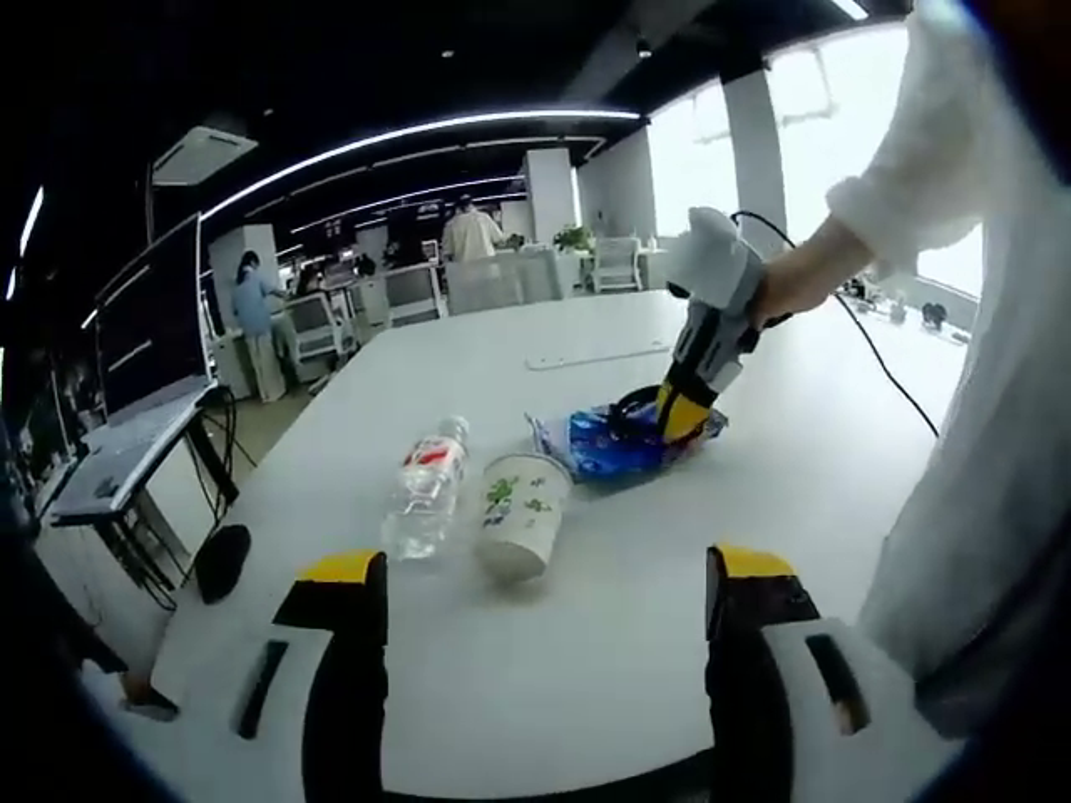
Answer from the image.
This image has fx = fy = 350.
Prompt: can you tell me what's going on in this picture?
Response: in an office, someone is using a hand-held gripper on a shiny blue packet on a white table, with a bottle and a cup nearby and people in the background.

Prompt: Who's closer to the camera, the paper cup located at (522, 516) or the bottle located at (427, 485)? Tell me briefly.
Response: Going with the paper cup.

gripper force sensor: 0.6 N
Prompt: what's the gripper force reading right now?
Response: 0.6 N

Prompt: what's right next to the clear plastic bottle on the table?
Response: a patterned paper cup is next to the bottle.

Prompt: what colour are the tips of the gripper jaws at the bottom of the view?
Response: yellow and black

